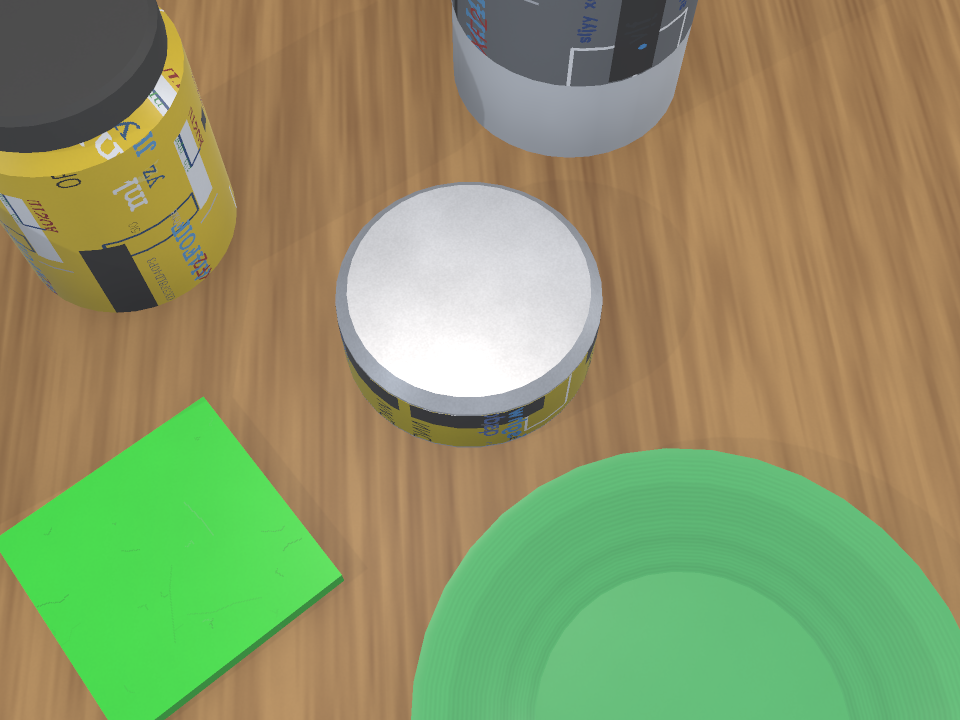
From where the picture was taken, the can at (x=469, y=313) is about 34 cm away.
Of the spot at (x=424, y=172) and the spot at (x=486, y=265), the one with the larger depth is the spot at (x=424, y=172).
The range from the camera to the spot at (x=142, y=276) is 35 cm.
